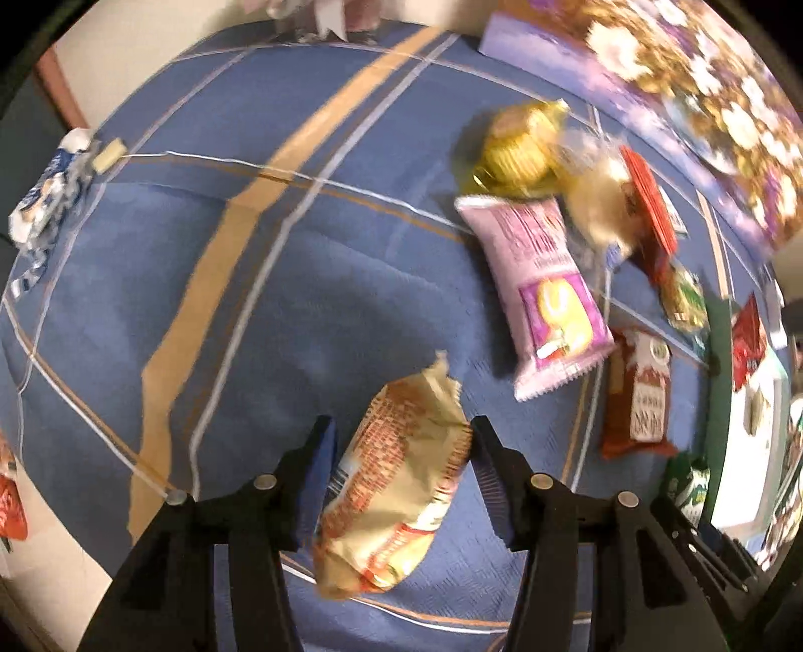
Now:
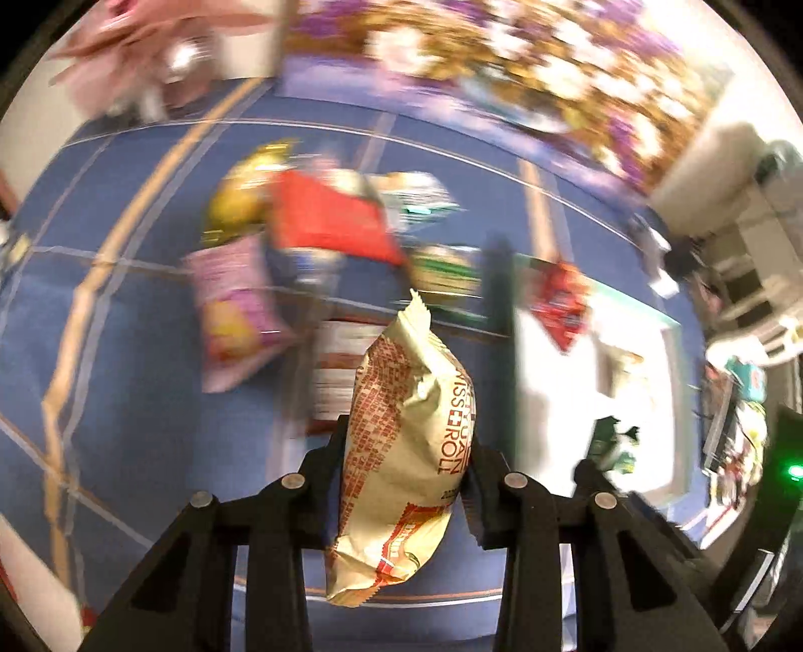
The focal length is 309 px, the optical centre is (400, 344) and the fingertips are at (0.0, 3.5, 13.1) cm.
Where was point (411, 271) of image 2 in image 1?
[677, 291]
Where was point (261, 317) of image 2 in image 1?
[595, 313]
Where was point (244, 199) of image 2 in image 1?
[539, 155]
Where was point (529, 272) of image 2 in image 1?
[728, 314]
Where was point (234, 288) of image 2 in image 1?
[563, 267]
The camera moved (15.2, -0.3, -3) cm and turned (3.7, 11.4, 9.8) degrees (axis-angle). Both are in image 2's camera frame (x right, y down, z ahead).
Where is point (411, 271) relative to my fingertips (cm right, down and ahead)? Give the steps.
In image 1: (677, 291)
Lens distortion: too large to triangulate
Estimated depth ≈ 23.9 cm
Right of the camera ≈ 0.9 cm
Down from the camera ≈ -5.8 cm
Offset = (right, down, depth) − fingertips = (0.9, -5.8, 23.9) − (0.0, 3.5, 13.1) = (0.9, -9.3, 10.8) cm
Between the fingers? no
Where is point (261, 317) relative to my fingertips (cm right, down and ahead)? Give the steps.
In image 1: (595, 313)
Lens distortion: too large to triangulate
Estimated depth ≈ 17.8 cm
Right of the camera ≈ -8.7 cm
Down from the camera ≈ -1.7 cm
Offset = (right, down, depth) − fingertips = (-8.7, -1.7, 17.8) − (0.0, 3.5, 13.1) = (-8.7, -5.2, 4.7) cm
Between the fingers? no
